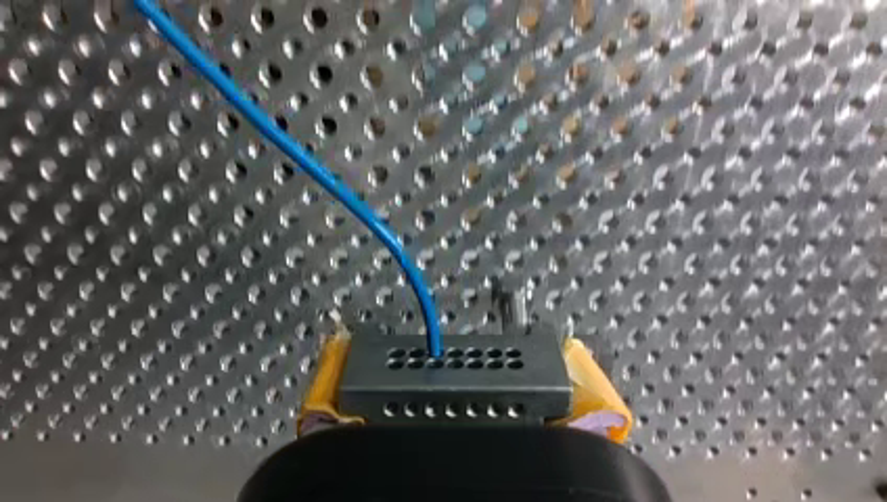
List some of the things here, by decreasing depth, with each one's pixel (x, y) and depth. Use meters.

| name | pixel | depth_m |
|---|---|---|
| small metal part | [511, 304] | 0.302 |
| small metal part | [513, 379] | 0.114 |

